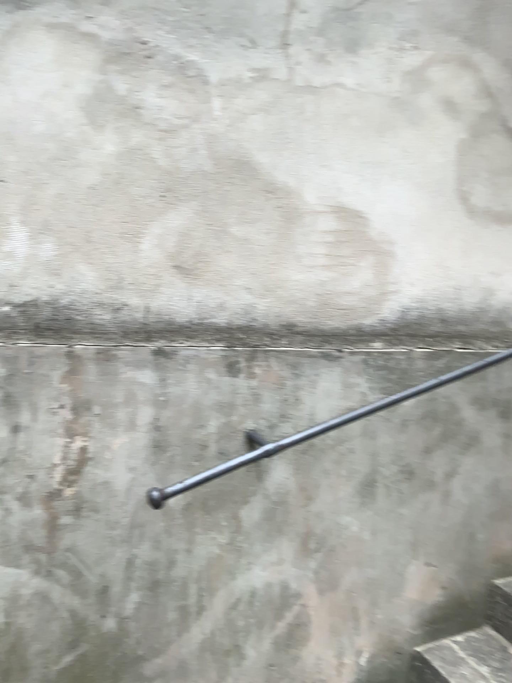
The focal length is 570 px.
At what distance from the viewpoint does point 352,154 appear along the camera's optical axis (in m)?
1.75

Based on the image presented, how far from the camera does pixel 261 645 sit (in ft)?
5.38

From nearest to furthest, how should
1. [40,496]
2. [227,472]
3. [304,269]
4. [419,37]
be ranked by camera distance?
[40,496], [227,472], [304,269], [419,37]

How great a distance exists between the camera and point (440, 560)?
1.87m

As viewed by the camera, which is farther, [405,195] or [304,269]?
[405,195]

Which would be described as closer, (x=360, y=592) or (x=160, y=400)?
(x=160, y=400)

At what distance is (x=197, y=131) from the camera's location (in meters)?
1.57

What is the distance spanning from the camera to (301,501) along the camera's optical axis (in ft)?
5.50

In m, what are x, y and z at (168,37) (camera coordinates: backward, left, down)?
(-1.53, 0.23, -0.80)

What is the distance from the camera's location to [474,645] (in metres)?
1.77

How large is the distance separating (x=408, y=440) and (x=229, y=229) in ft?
2.83

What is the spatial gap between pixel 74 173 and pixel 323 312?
0.80 m

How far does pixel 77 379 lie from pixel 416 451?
1.06m

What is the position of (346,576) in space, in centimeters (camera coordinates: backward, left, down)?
(-174, -28, 74)

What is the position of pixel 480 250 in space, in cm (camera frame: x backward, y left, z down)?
(-194, -77, -28)

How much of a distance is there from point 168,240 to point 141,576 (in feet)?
2.98

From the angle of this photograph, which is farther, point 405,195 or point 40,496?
point 405,195

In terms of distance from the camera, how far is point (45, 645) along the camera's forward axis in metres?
1.44

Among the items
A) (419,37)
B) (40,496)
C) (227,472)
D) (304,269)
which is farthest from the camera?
(419,37)

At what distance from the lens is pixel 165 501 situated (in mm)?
1528

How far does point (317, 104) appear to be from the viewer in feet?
5.59

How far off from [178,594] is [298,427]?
1.86 ft

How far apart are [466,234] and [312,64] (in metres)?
0.76
